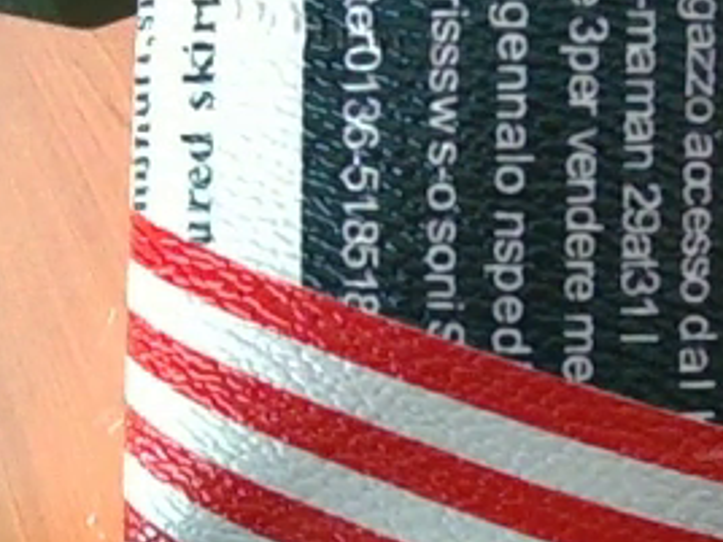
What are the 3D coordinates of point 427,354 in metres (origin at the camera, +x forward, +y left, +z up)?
(0.077, -0.005, -0.006)

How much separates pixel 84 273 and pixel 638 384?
281 millimetres

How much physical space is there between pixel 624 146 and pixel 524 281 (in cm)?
1.2

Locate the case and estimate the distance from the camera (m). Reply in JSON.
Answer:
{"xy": [470, 376], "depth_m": 0.077}

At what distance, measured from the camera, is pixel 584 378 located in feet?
0.250

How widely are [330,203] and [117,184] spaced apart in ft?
0.812

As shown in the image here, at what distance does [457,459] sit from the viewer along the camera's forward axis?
78 mm

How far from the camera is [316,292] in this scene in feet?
0.257

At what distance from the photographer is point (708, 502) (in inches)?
3.02

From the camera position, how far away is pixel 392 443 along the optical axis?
0.078 metres

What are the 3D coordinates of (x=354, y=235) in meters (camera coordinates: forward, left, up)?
(0.077, 0.000, 0.003)

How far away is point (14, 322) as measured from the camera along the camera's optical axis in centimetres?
40.6

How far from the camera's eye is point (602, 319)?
7.6 cm

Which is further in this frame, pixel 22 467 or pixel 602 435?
pixel 22 467

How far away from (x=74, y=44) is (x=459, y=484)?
0.308 metres

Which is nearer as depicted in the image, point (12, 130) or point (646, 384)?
point (646, 384)

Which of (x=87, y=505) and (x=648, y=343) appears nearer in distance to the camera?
(x=648, y=343)

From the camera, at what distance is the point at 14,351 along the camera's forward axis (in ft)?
1.328
